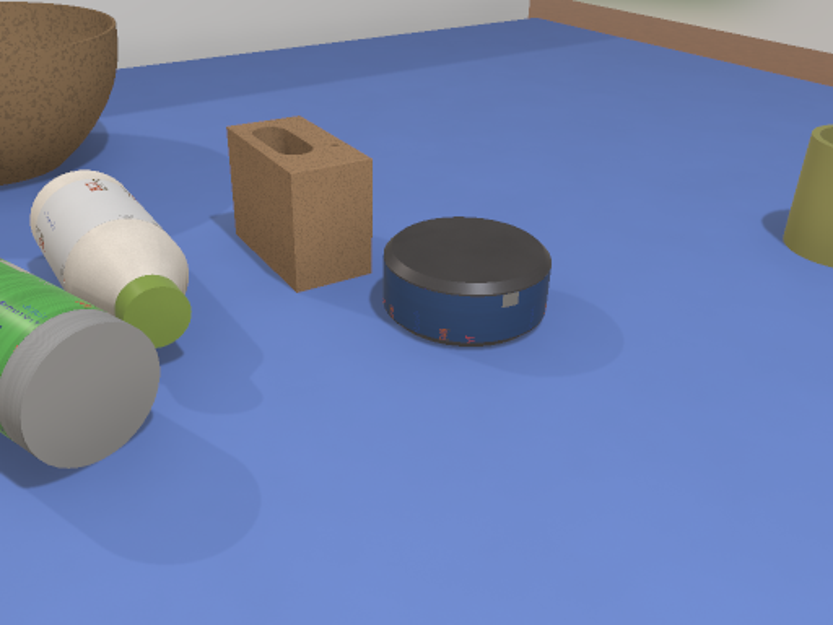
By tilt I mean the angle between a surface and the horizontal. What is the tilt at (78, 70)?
81 degrees
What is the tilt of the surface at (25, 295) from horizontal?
4 degrees
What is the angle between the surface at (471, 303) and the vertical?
1 degree
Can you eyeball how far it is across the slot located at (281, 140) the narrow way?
2 cm
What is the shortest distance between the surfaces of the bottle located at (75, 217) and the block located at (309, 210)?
6 cm
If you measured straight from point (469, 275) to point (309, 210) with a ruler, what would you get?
9 cm
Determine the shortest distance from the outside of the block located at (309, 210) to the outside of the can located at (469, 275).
2 cm
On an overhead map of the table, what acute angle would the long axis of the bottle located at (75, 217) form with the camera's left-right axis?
56 degrees
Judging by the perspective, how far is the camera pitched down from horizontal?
30 degrees
